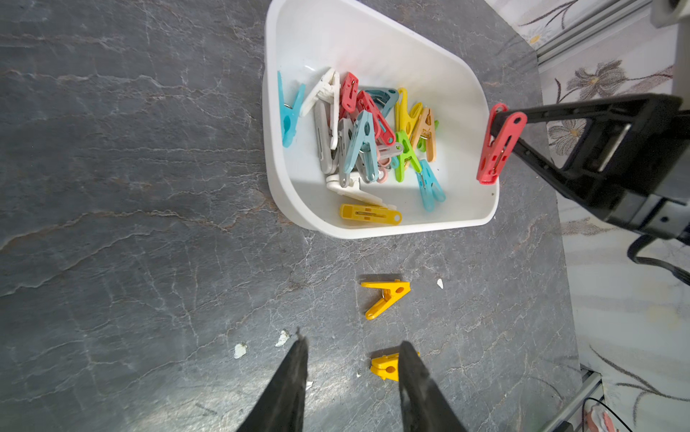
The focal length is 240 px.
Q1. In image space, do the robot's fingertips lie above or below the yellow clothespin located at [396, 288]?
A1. below

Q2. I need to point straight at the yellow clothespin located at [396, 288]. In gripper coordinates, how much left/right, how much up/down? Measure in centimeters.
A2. 4.5 centimeters to the right, 7.8 centimeters down

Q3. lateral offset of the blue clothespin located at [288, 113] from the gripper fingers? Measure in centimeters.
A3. 4.9 centimeters to the left

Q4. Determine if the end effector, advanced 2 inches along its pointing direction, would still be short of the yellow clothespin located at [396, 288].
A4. yes

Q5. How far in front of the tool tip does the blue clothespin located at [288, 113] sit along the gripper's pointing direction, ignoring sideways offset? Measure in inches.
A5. roughly 5.7 inches

